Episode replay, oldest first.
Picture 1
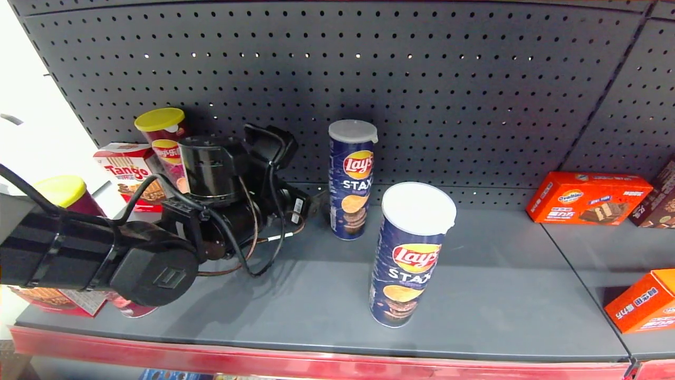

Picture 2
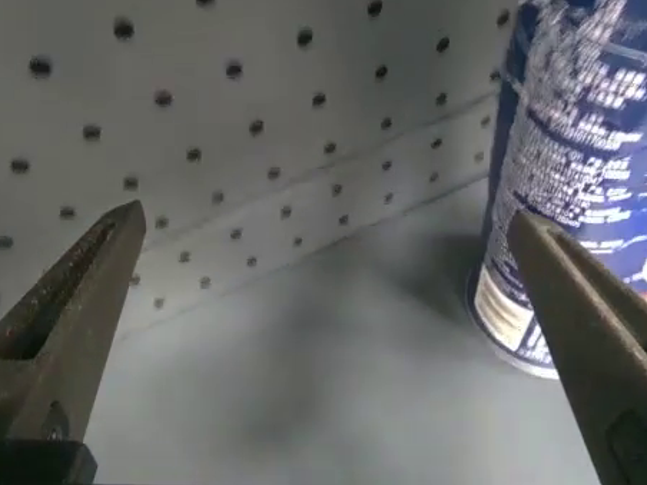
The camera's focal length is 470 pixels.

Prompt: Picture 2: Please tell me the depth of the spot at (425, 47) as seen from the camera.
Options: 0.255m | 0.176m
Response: 0.176m

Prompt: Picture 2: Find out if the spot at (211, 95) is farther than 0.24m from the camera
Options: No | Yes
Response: No

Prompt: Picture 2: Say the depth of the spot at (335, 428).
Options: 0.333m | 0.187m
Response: 0.187m

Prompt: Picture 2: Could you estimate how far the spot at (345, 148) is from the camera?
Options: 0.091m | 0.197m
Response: 0.197m

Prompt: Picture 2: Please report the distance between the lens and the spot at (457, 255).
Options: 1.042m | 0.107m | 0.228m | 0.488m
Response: 0.228m

